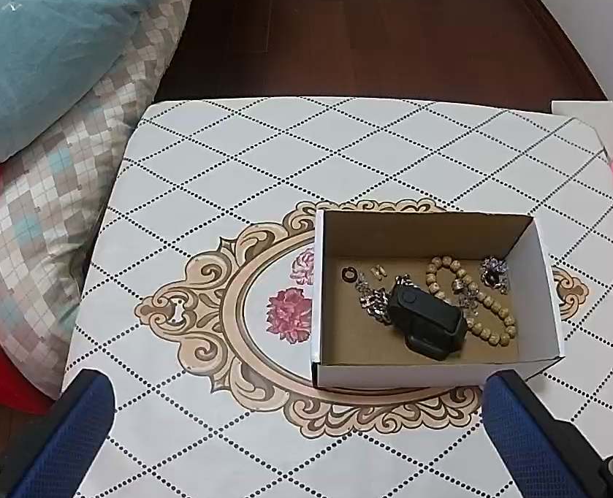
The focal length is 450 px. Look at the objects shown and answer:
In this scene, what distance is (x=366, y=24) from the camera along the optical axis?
1289mm

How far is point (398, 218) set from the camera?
1.097ft

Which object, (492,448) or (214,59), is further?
(214,59)

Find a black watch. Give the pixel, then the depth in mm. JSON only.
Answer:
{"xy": [427, 323], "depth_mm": 310}

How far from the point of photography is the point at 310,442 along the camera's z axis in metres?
0.31

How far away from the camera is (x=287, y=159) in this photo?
44.4 cm

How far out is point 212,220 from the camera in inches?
16.17

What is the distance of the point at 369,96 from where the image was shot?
112.1 centimetres

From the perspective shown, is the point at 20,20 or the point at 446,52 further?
the point at 446,52

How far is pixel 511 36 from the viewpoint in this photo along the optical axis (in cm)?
127.6

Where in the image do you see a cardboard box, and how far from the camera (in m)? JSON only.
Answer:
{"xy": [431, 374], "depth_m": 0.295}

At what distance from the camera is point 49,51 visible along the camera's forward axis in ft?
1.28

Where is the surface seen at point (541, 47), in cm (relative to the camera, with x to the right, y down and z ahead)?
(79.8, -67.8, 125.9)

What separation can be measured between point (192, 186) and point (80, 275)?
0.499ft

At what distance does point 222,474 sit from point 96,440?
0.24m

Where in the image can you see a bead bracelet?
[482,309]

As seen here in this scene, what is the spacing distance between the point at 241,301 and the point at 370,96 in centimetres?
90.0

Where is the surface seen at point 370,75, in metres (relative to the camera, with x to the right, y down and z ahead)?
(0.177, -0.475, 1.161)

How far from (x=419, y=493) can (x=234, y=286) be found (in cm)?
22.6
